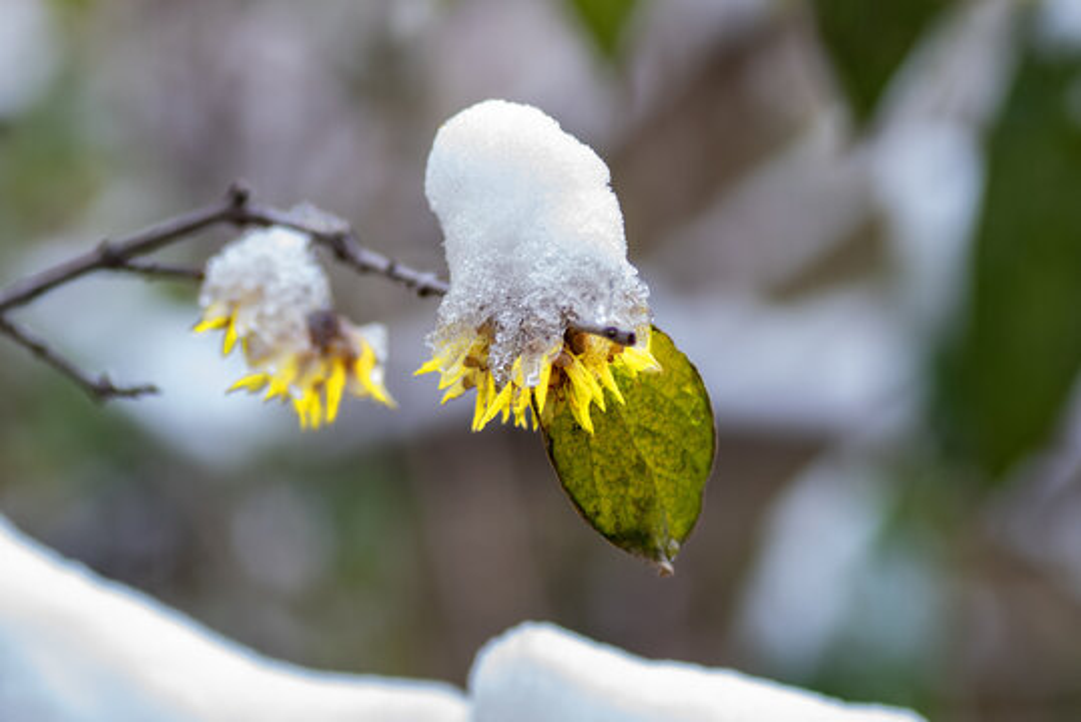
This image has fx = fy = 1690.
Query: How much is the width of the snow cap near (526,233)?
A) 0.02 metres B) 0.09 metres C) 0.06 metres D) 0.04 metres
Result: D)
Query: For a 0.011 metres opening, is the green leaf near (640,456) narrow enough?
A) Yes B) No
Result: B)
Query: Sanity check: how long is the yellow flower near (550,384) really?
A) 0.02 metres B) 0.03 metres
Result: B)
